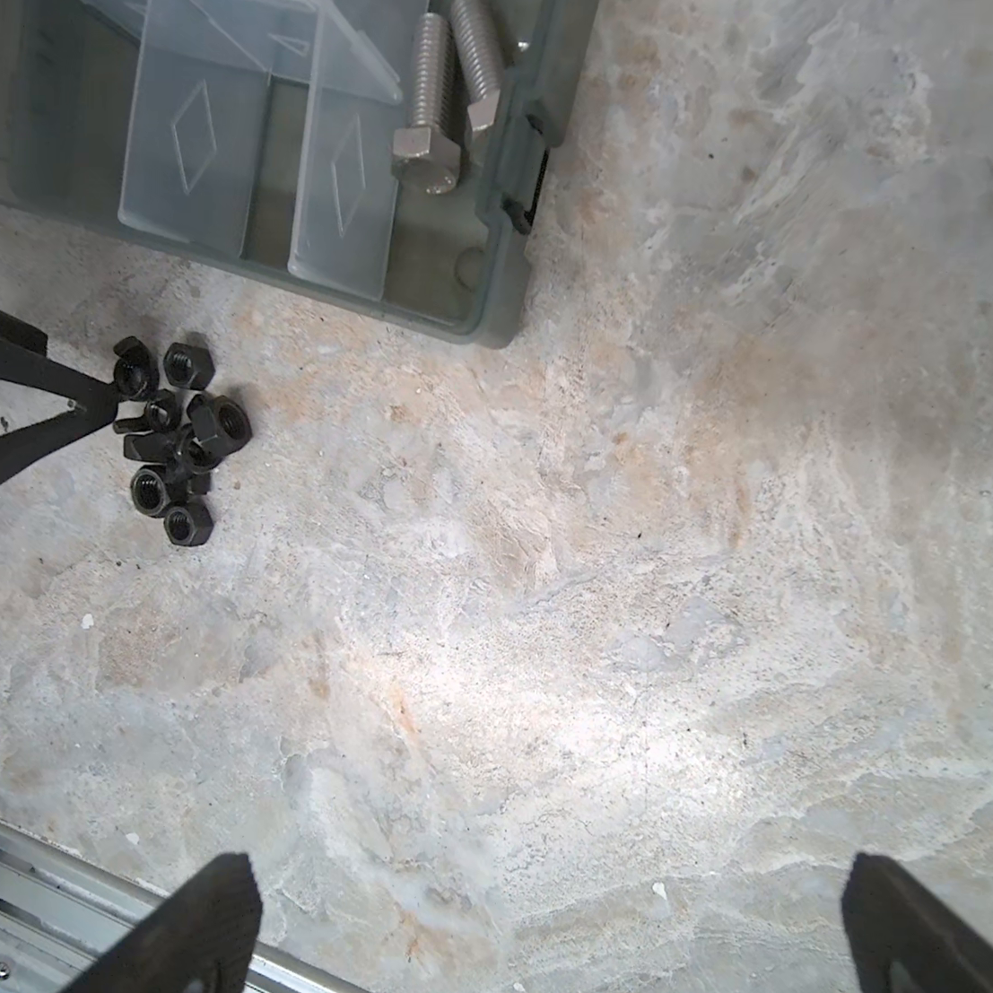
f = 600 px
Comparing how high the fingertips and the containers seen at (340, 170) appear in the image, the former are lower.
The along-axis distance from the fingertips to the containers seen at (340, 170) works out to 17 centimetres.
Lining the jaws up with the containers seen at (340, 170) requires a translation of 7 centimetres to the left and 10 centimetres up.
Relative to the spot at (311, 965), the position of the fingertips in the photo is higher.
